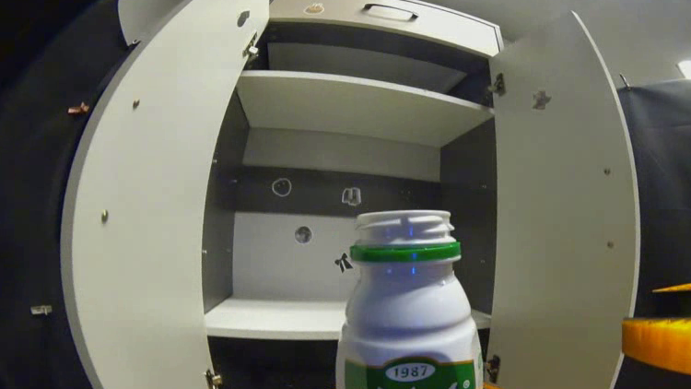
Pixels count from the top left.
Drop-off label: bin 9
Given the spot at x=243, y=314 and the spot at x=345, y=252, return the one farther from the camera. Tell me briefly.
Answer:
The spot at x=345, y=252, I'd say.
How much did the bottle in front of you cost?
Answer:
I can't tell from the photo.
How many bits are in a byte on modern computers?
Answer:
Eight bits.
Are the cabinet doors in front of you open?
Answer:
Yes, they're open.
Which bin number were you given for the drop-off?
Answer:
Bin 9.
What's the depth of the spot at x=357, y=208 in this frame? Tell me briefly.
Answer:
69.4 centimetres or so.
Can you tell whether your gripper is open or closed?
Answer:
Not for sure; only part of it is visible.
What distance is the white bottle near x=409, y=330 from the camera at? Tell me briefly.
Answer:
About 7.8 centimetres from the camera.
